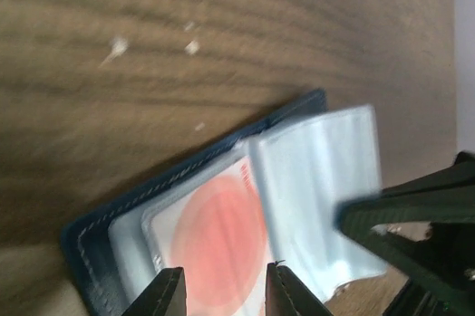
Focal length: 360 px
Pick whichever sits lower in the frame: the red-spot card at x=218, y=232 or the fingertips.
the fingertips

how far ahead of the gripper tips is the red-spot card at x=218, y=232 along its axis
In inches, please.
1.4

